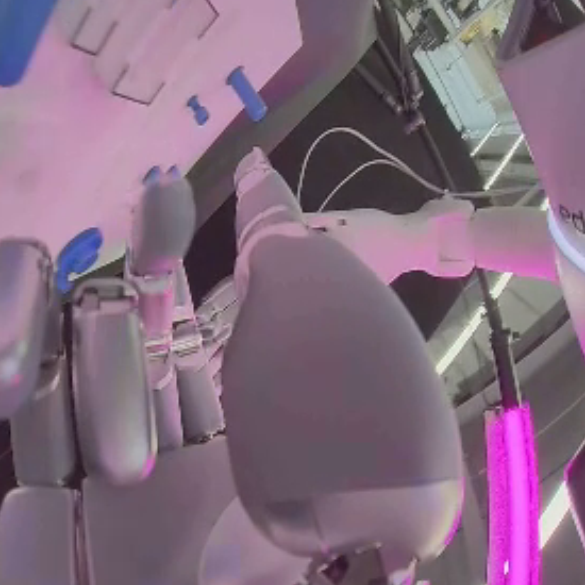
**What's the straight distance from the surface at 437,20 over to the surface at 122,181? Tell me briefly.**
Best guess: 354.9 centimeters.

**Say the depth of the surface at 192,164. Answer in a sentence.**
The camera is 35.8 centimeters from the surface at 192,164.

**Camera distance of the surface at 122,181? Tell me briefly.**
Estimated at 24.0 centimeters.

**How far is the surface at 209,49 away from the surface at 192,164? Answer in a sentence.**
That's roughly 19.0 centimeters.

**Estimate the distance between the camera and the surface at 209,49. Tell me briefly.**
Approximately 18.3 centimeters.

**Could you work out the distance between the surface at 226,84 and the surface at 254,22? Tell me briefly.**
6.1 centimeters

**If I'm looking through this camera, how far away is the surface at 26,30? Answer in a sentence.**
It's roughly 4.9 centimeters from the lens.

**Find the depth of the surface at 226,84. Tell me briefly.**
About 24.5 centimeters.

